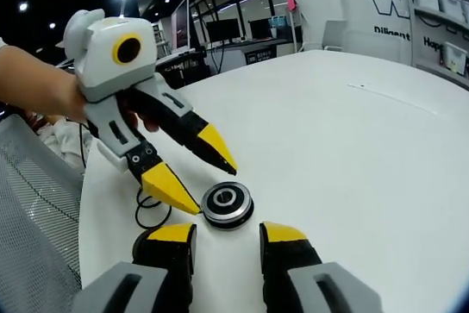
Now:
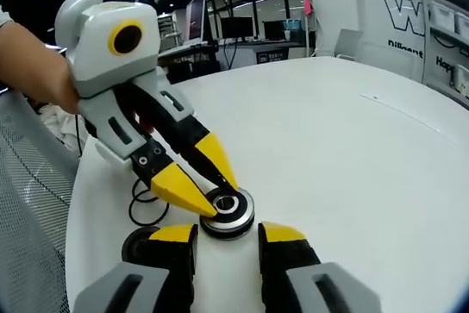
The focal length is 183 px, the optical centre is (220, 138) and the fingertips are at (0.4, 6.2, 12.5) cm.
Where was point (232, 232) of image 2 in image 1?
[231, 222]
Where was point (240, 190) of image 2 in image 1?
[237, 184]
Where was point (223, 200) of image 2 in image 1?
[222, 194]
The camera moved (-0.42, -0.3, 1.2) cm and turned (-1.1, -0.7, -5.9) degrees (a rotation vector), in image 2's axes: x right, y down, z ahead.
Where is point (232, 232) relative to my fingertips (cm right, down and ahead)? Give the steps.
Same point in image 1: (231, 222)
Lens distortion: too large to triangulate
Depth ≈ 11.7 cm
Right of the camera ≈ 0.8 cm
Down from the camera ≈ 6.6 cm
Offset = (right, down, depth) − fingertips = (0.8, 6.6, 11.7) − (0.4, 6.2, 12.5) = (0.4, 0.4, -0.8) cm
Would closing now pinch that exact spot? yes
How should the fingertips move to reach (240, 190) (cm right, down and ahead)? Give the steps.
Same point in image 1: (237, 184)
Lens distortion: small
Corrected for the turn = (237, 184) rotated by (1.1, 0.7, 5.9) degrees = (235, 182)
Shift in y = 182 − 190 = -8 px, too small to triangulate
Depth ≈ 13.7 cm
Right of the camera = (x − centre x) × depth / focal length = (240 − 220) × 13.7 / 183 = 1.5 cm
Down from the camera = (y − centre y) × depth / focal length = (190 − 138) × 13.7 / 183 = 3.9 cm
Offset = (right, down, depth) − fingertips = (1.5, 3.9, 13.7) − (0.4, 6.2, 12.5) = (1.1, -2.3, 1.2) cm
Would closing now pinch that exact spot? no
